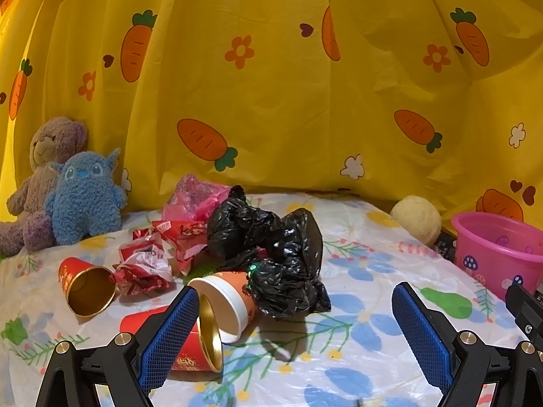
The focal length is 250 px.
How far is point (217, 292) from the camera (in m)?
0.212
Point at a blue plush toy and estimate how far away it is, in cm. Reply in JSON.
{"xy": [86, 204], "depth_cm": 36.2}
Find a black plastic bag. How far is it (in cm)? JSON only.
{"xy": [284, 285], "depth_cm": 22.5}
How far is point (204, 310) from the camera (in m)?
0.222
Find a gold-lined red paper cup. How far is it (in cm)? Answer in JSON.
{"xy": [88, 288], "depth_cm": 25.6}
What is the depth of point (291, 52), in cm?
41.9
